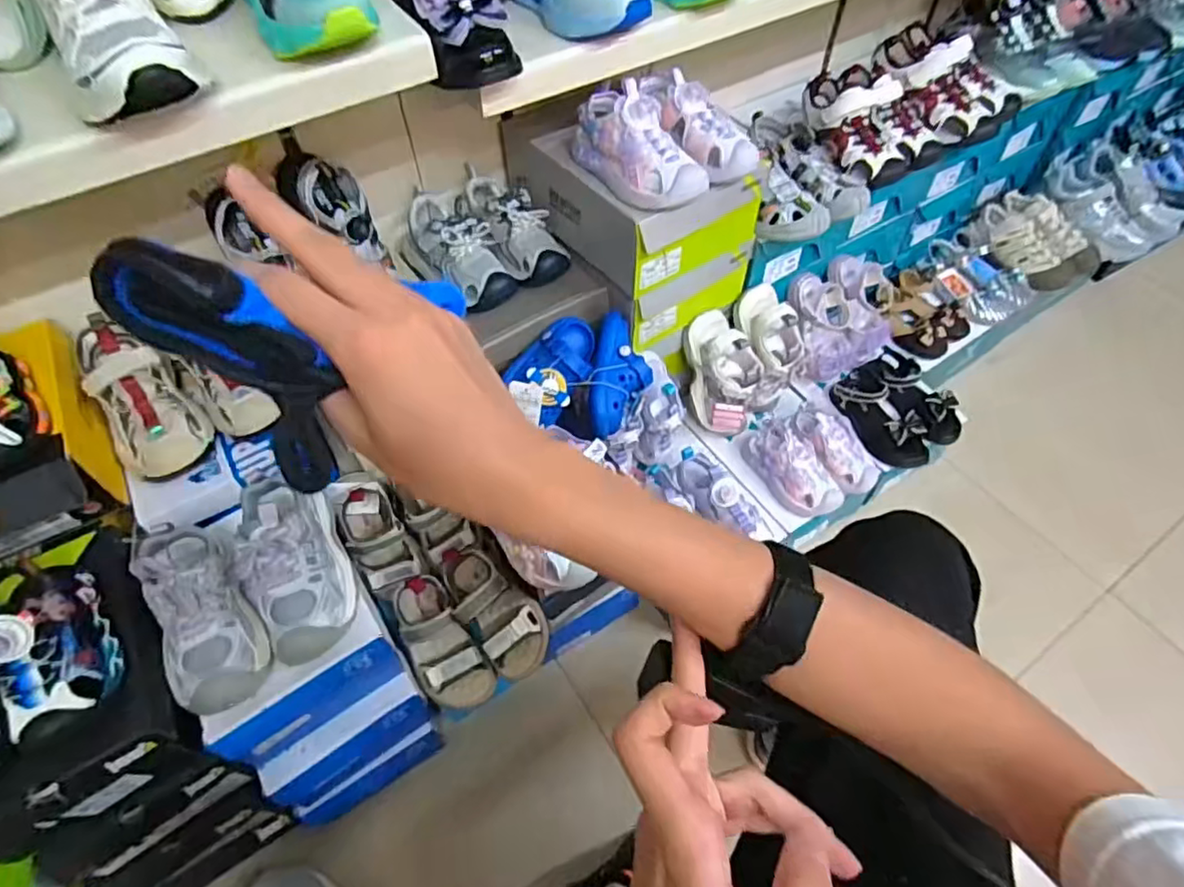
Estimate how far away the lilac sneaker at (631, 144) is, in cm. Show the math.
Edge pixels: (592, 96), (672, 209)
Real span across the line of sight ≈ 16.9 cm
Apparent span = √((672 − 592)² + (209 − 96)²) = 138 px
Focal length ≈ 630 px
Depth = focal length × real span / apparent span = 630 × 16.9 / 138 = 77.2 cm
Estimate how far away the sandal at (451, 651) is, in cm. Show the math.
Edge pixels: (404, 582), (479, 706)
Real span across the line of sight ≈ 17.6 cm
Apparent span = √((479 − 404)² + (706 − 582)²) = 145 px
Depth = focal length × real span / apparent span = 630 × 17.6 / 145 = 76.5 cm
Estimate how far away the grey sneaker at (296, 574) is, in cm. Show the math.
Edge pixels: (253, 485), (322, 654)
Real span across the line of sight ≈ 18.8 cm
Apparent span = √((322 − 253)² + (654 − 485)²) = 183 px
Depth = focal length × real span / apparent span = 630 × 18.8 / 183 = 64.7 cm
